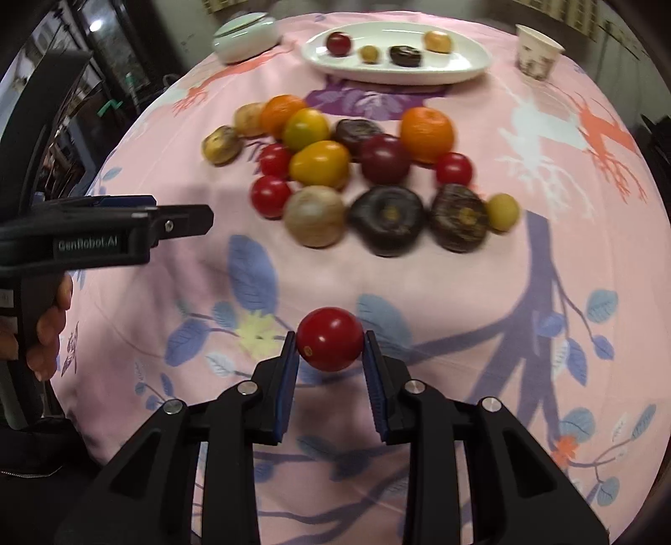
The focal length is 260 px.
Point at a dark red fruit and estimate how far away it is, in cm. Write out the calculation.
Pixel: (329, 336)
Endpoints: (296, 339), (362, 339)
Size in the image = 362 - 296 = 66 px
Actual size ≈ 2.9 cm
Depth = focal length × actual size / size in the image = 260 × 2.9 / 66 = 11.4 cm
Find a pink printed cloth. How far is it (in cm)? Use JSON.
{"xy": [529, 294], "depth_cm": 13.2}
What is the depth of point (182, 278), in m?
0.18
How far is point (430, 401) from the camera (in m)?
0.07
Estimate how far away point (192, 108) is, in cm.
29.4
